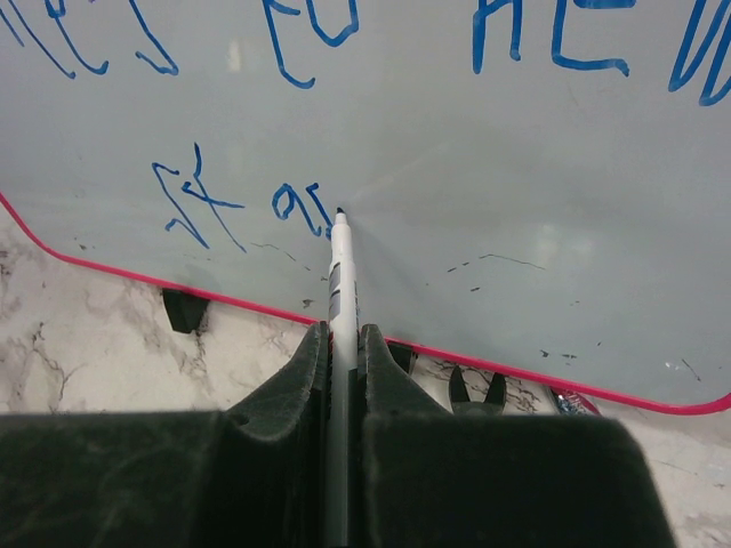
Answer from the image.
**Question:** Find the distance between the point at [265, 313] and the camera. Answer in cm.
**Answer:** 28.6

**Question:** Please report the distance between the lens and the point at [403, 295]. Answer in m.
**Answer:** 0.209

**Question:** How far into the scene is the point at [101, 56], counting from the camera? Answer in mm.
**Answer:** 179

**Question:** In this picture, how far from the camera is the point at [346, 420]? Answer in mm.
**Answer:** 106

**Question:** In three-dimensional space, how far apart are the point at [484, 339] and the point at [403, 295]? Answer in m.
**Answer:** 0.043

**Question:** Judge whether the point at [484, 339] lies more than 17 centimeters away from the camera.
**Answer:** Yes

